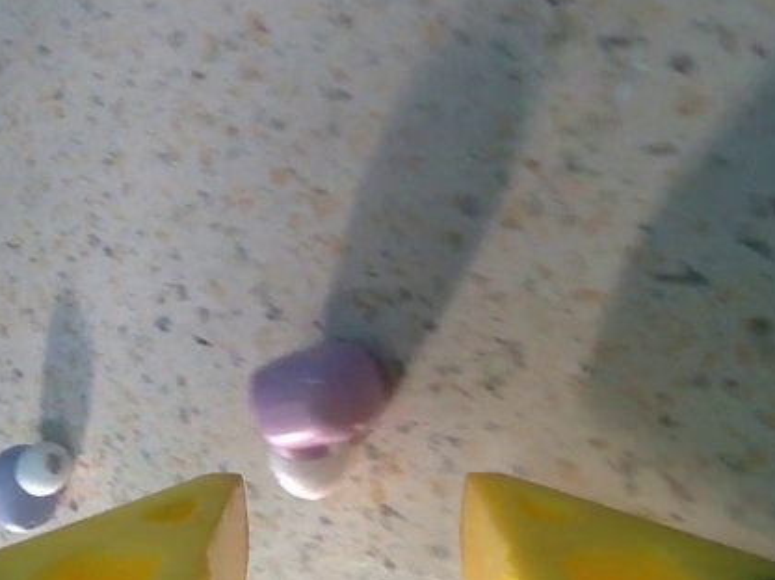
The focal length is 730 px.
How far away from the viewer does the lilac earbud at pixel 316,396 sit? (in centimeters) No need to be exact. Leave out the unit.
10
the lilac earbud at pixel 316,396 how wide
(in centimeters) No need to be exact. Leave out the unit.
2
